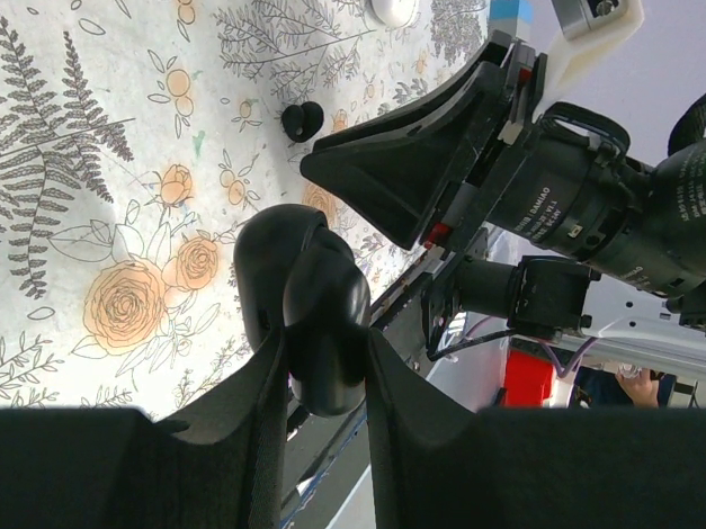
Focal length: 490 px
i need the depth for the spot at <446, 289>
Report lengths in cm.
53.7 cm
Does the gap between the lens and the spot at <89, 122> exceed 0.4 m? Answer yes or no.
no
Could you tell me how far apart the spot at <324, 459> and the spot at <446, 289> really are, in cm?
23.8 cm
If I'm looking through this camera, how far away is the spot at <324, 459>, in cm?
37.8 cm
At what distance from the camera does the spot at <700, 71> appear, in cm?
62.7 cm
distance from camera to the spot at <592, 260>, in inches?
9.6 in
